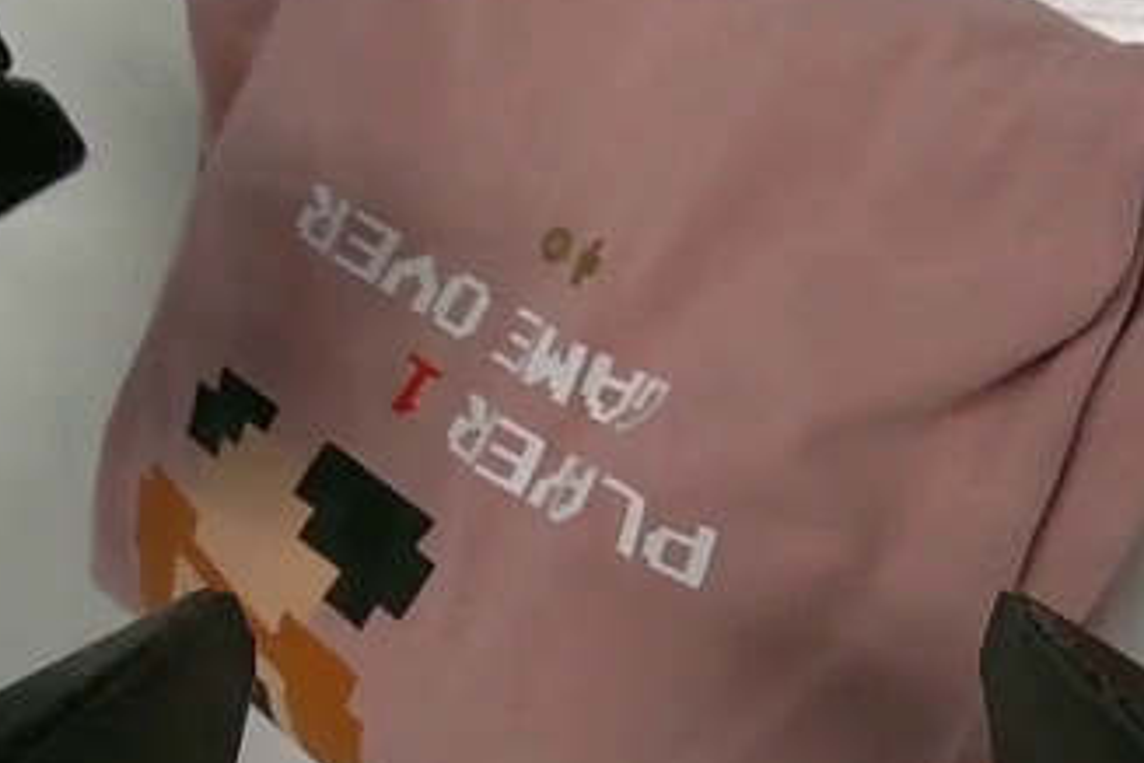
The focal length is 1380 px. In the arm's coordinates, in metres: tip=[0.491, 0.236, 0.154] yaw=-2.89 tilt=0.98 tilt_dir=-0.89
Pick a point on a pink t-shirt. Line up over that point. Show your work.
Pink t-shirt: pixel (708, 278)
Going straight down, the gripper lands at: (944, 554)
Offset right in the picture ≈ -0.048 m
Offset up in the picture ≈ 0.051 m
Picture right, in the arm's axes = (cos(yaw), sin(yaw)) = (cos(-2.89), sin(-2.89)) = (-0.969, -0.249)
Picture up, in the arm's axes = (-sin(yaw), cos(yaw)) = (0.249, -0.969)
Move = offset right × picture right + offset up × picture up = -0.048 × (-0.969, -0.249) + 0.051 × (0.249, -0.969) = (0.059, -0.037) m
Target = tip + move = (0.491, 0.236) + (0.059, -0.037) = (0.550, 0.199) m
Length of the move = √(0.059² + (-0.037)²) = 0.070 m
Lined up already (within 0.02 m)? 0.070 ≥ 0.02, so no
